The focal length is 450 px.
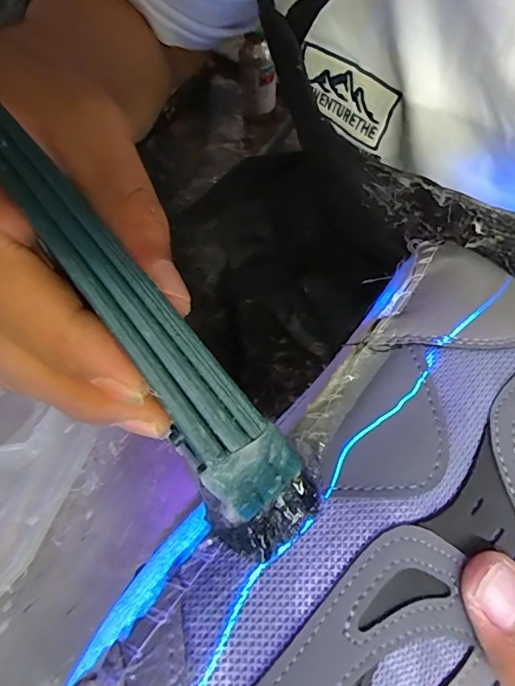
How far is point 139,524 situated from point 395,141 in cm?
28.0

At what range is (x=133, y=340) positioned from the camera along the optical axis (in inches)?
4.15

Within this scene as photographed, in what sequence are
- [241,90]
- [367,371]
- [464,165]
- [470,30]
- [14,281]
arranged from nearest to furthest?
[14,281] < [367,371] < [470,30] < [464,165] < [241,90]

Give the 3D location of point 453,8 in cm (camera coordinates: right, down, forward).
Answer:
(8.3, -14.1, 18.6)

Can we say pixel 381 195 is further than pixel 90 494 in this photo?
No

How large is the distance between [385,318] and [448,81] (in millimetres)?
134

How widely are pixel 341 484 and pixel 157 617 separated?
0.200ft

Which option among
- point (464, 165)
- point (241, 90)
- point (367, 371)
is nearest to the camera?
point (367, 371)

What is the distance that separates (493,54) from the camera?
0.186 meters

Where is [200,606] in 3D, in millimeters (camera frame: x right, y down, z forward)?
(-15, 70, 124)

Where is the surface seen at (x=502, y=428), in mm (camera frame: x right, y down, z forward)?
(76, 26, 145)

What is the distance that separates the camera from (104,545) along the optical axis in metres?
0.296

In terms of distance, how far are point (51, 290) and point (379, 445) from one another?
0.101 meters

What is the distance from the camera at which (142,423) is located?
12.7 centimetres

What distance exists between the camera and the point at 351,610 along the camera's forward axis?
0.405 ft

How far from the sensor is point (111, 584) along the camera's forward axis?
290 millimetres

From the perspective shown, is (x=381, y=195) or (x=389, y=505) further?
(x=381, y=195)

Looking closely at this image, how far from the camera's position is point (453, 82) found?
0.208 m

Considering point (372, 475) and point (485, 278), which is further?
point (485, 278)

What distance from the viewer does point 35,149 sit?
3.88 inches

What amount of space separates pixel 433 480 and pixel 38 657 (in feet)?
0.903

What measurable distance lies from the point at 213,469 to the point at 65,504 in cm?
22.6

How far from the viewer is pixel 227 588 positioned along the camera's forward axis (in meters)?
0.126
